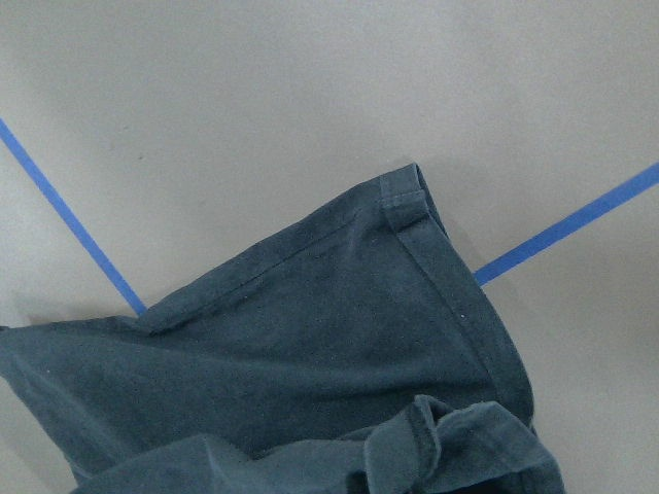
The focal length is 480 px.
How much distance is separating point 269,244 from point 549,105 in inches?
7.11

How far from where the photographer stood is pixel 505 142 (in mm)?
267

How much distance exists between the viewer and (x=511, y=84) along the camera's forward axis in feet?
0.85

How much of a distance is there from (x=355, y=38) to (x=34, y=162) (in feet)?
0.78

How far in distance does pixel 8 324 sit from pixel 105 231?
0.12m

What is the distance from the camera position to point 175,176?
0.31 m

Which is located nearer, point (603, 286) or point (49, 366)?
point (603, 286)

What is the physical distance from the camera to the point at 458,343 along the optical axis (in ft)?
0.94

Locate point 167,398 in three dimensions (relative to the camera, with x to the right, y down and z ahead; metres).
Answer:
(-0.115, 0.108, 0.335)

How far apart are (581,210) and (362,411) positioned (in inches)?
7.06

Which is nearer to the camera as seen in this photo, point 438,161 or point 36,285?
point 438,161

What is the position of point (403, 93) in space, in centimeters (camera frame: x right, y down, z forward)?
(4.1, -8.7, 27.3)

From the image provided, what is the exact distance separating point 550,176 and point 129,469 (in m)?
0.31

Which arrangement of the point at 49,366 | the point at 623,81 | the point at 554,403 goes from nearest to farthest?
1. the point at 623,81
2. the point at 554,403
3. the point at 49,366

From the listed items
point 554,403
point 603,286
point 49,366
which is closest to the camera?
point 603,286

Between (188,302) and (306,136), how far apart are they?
5.42 inches

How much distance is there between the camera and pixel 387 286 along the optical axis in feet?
0.94

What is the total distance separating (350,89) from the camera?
278 mm

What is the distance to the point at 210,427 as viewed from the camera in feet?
1.09

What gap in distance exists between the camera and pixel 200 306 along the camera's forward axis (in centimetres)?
32.3

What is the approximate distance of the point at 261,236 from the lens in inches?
12.09

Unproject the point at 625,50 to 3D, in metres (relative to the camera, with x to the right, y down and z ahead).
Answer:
(0.153, -0.101, 0.245)

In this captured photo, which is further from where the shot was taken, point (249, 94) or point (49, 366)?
point (49, 366)
